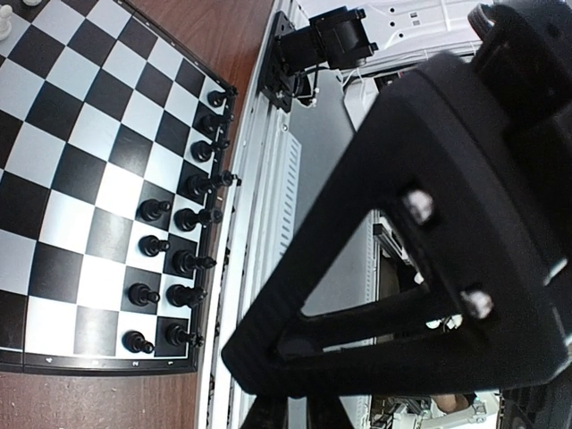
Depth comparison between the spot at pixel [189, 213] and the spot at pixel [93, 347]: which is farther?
The spot at pixel [189, 213].
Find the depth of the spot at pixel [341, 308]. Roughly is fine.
526 millimetres.
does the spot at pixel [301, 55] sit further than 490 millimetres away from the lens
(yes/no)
No.
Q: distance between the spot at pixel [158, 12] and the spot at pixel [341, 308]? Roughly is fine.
518 millimetres.
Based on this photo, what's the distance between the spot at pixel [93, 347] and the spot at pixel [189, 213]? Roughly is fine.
122 millimetres.
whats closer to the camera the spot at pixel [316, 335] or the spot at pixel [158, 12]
The spot at pixel [316, 335].
